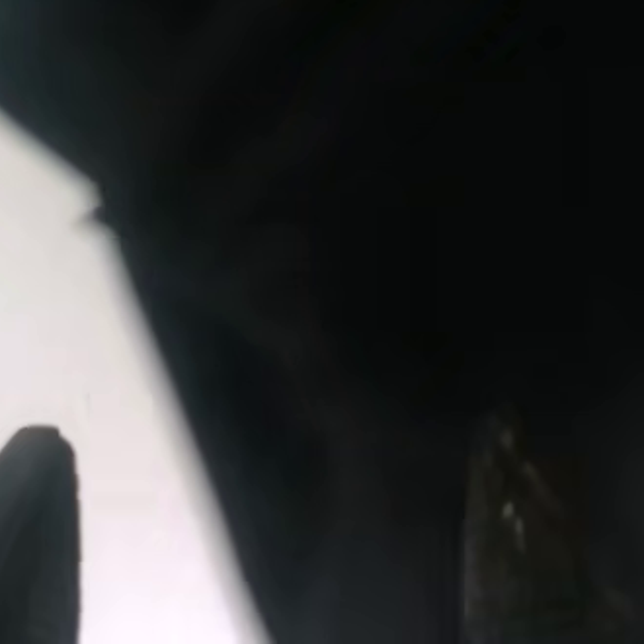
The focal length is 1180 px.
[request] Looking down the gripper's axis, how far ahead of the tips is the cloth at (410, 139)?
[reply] 0.084 m
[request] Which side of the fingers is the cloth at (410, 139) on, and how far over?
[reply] right by 0.028 m
